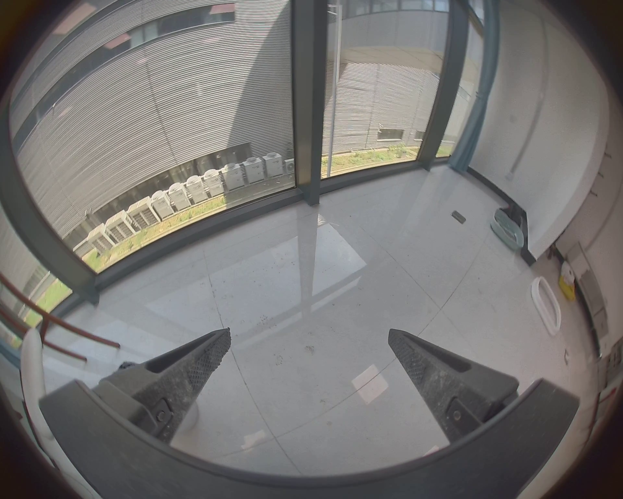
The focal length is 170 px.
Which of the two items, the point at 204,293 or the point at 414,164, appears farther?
the point at 414,164

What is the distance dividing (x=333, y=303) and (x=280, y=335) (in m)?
0.23

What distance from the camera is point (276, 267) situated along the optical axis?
0.71m

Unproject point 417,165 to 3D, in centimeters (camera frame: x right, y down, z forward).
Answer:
(96.1, -76.2, 126.4)

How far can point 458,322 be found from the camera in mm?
550

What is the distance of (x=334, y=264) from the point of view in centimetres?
73.3

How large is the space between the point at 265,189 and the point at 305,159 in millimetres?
307

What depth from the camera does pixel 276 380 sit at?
46.9 cm

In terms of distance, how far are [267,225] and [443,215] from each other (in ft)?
3.64

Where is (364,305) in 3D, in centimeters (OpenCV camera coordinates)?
(21.1, 21.8, 62.9)

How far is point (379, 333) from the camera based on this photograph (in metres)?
0.57

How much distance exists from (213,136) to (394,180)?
1192 millimetres

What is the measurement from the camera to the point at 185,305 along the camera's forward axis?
59.0cm

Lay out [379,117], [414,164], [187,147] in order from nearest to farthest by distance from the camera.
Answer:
[187,147] → [379,117] → [414,164]

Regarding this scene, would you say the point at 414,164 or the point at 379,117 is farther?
the point at 414,164

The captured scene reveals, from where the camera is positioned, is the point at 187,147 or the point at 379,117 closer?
the point at 187,147

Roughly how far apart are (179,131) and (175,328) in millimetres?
799

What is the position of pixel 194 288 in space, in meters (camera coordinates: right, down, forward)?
(-0.504, 0.168, 0.635)

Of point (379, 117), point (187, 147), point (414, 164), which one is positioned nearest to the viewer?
point (187, 147)

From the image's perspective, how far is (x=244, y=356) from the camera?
0.51 m

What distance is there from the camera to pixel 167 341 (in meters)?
0.49

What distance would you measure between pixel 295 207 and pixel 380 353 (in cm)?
80.6

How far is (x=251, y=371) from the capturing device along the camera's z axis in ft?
1.57
